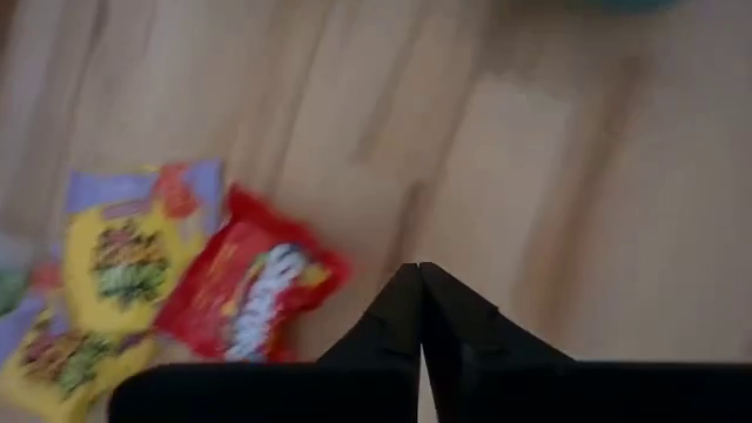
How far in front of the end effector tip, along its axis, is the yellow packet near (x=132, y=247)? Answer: 6.1 cm.
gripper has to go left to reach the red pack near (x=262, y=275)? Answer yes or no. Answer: Yes.
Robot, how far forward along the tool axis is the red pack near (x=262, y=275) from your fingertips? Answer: 3.9 cm.
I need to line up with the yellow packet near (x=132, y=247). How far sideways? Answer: Left: 12.3 cm.
